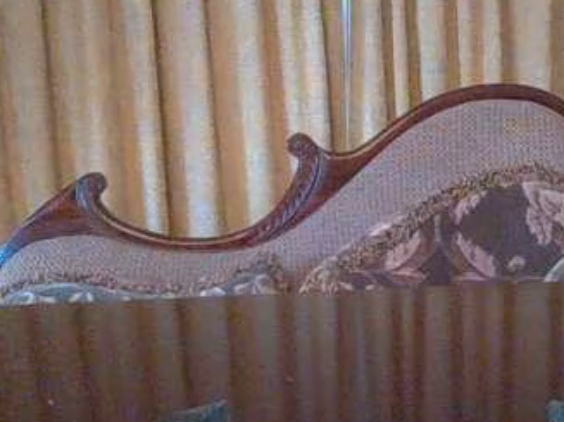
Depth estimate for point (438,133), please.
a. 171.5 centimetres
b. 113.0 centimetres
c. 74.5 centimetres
a
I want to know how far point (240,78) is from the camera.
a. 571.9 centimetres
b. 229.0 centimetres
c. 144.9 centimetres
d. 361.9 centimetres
b
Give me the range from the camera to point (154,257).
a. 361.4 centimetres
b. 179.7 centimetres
b
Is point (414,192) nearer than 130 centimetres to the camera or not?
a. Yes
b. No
b
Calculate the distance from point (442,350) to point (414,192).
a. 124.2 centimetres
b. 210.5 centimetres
a
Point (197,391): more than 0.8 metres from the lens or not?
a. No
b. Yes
a
